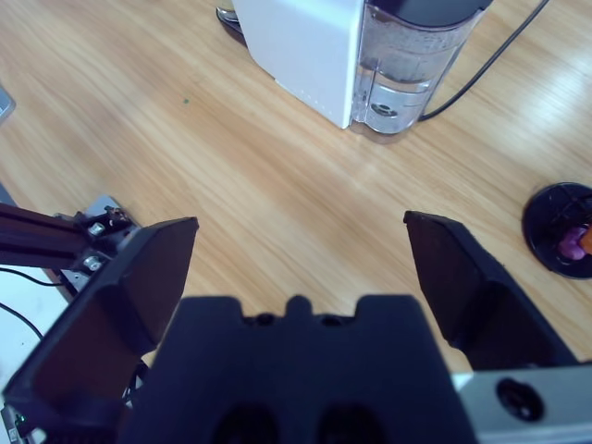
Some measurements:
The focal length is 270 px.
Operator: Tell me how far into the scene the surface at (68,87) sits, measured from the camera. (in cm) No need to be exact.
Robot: 42 centimetres.
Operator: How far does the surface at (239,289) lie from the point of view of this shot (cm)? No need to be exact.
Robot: 33 centimetres.
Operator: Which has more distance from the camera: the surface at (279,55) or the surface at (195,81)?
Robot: The surface at (195,81).
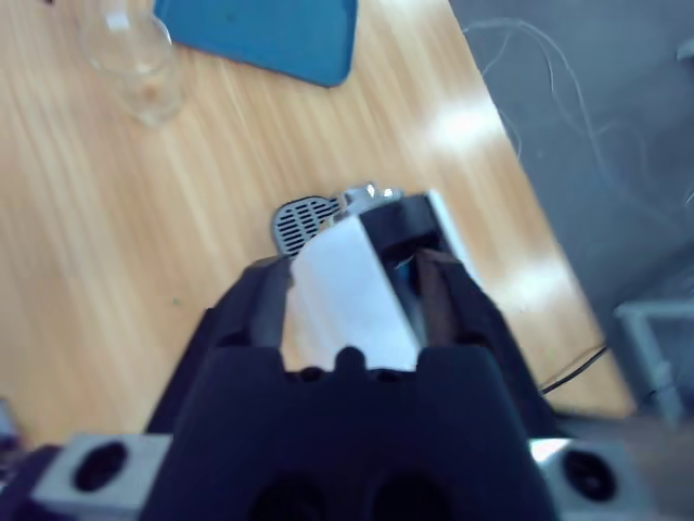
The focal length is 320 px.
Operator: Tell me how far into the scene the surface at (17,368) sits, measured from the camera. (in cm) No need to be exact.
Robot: 29 centimetres.
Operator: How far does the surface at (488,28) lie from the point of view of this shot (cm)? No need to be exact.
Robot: 161 centimetres.
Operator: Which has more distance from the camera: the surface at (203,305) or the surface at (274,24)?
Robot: The surface at (274,24).
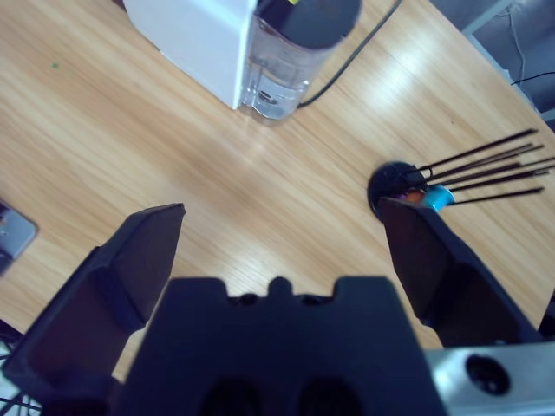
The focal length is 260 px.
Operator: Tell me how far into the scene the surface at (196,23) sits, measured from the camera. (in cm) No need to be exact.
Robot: 25 centimetres.
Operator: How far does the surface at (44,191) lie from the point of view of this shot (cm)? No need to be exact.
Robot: 30 centimetres.
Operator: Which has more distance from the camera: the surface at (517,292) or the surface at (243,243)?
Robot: The surface at (517,292).
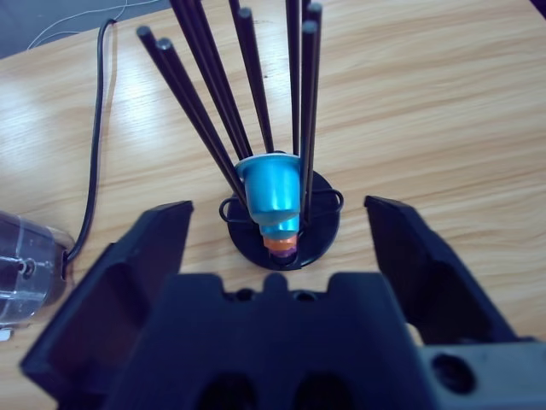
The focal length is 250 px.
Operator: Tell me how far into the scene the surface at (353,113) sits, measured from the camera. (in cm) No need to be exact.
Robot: 29 centimetres.
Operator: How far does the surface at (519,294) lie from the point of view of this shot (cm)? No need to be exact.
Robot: 21 centimetres.
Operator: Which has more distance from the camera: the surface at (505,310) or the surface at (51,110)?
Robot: The surface at (51,110).
